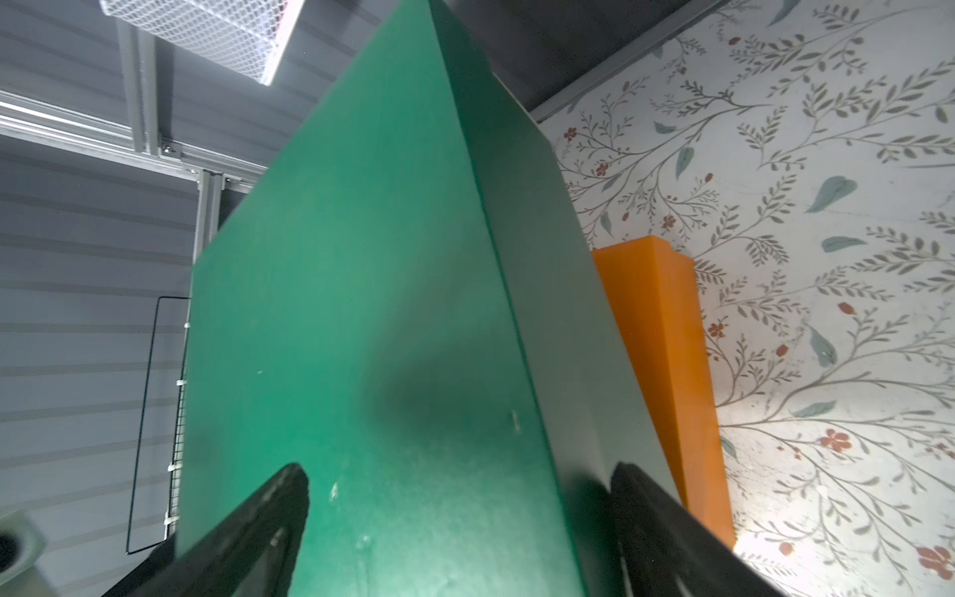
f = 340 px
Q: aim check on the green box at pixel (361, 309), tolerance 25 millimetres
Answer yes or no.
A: No.
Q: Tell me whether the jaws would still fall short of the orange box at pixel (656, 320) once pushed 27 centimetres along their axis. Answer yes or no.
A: No.
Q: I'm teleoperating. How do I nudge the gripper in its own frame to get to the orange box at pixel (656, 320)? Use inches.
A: Right 5.8 inches, down 1.7 inches, forward 6.3 inches.
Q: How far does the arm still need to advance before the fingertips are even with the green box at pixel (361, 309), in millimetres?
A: 44 millimetres.
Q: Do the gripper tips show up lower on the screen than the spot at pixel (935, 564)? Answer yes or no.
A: No.
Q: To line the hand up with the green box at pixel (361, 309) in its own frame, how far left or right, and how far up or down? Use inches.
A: Left 1.5 inches, up 1.1 inches.
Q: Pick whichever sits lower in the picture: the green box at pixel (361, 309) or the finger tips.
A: The finger tips.
